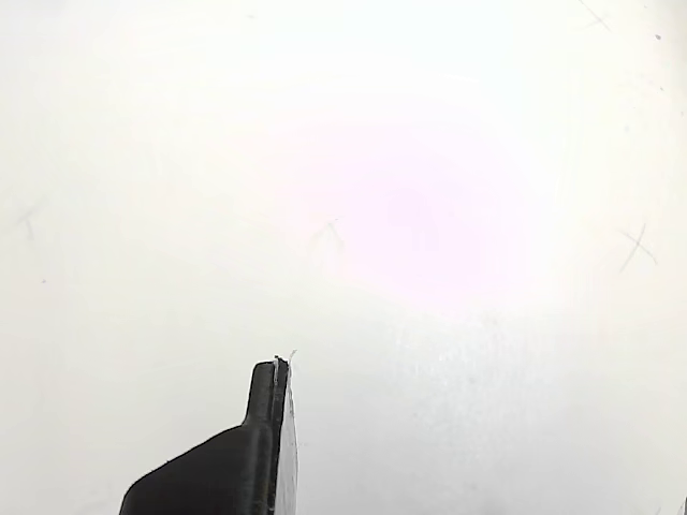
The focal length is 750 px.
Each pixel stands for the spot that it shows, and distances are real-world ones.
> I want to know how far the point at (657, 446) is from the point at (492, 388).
6 centimetres
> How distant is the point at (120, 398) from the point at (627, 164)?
19 centimetres
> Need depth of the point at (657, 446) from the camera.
22 centimetres
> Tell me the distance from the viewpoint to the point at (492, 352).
23 centimetres
